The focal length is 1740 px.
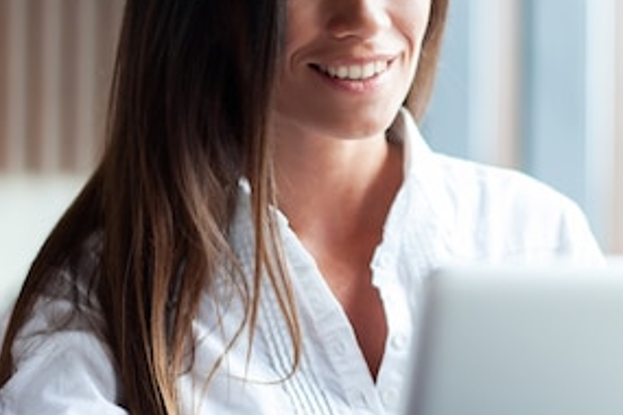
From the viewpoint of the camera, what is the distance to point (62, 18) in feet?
26.1

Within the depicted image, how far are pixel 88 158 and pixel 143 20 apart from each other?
21.9 feet

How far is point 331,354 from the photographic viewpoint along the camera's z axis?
1.42m

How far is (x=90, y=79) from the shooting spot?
26.1 ft

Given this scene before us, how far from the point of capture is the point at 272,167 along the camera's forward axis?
1471mm

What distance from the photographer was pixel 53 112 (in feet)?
26.1

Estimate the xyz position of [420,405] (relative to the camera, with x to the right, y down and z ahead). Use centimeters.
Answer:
(4, 8, 67)

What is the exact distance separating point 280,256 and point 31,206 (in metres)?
6.70

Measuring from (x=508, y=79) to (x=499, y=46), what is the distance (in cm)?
13

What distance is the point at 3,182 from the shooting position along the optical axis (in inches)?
314

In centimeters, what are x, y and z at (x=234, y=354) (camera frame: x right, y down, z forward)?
(-6, 12, 140)

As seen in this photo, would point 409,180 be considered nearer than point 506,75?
Yes

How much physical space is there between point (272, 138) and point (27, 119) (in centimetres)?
660

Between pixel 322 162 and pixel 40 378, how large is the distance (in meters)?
0.38

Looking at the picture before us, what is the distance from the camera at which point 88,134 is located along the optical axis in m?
8.03

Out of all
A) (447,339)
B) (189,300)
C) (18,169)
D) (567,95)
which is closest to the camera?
(447,339)

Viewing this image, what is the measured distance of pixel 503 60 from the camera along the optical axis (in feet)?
21.5

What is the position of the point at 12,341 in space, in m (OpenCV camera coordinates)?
(-0.24, 0.11, 1.38)

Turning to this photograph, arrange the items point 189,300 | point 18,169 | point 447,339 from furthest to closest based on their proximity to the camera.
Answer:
1. point 18,169
2. point 189,300
3. point 447,339

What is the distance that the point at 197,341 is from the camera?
1.40 meters

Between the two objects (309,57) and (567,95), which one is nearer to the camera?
(309,57)

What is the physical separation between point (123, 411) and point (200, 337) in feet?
0.40

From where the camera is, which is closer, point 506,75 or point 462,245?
point 462,245
